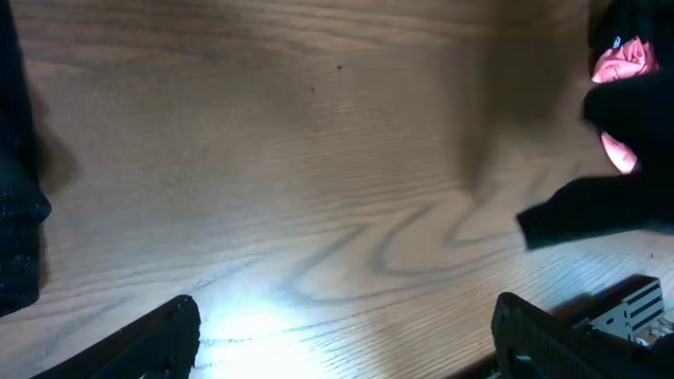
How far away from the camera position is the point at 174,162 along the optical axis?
0.955 feet

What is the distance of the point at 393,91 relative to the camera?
14.68 inches

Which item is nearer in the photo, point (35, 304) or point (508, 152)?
point (35, 304)

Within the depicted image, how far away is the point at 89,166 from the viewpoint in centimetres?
26.9

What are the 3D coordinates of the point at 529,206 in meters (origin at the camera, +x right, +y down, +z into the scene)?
(0.252, 0.023, 0.447)

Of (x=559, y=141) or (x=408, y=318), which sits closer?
(x=408, y=318)

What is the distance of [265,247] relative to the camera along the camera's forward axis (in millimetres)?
319

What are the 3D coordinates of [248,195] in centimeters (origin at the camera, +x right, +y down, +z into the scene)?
(-8.0, 0.5, 31.4)

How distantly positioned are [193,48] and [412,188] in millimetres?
255

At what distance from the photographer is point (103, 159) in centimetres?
27.2

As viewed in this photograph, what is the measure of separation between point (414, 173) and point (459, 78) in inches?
5.13

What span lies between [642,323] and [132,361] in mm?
669

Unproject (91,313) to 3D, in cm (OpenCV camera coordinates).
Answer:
(-19.2, 9.7, 26.7)

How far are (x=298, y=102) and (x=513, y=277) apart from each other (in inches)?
13.52

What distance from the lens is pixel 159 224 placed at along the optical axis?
0.286m

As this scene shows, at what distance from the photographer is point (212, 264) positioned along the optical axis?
0.301m

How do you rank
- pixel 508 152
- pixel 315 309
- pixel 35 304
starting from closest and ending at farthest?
pixel 35 304
pixel 315 309
pixel 508 152

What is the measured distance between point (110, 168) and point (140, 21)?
12.4cm

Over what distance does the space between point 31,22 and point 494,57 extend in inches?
18.12

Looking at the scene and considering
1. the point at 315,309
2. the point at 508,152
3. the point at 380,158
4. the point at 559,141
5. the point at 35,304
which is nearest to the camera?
the point at 35,304

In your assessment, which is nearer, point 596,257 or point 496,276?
point 496,276

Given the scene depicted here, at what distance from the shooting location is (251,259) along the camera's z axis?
12.36 inches

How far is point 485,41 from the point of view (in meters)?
0.423
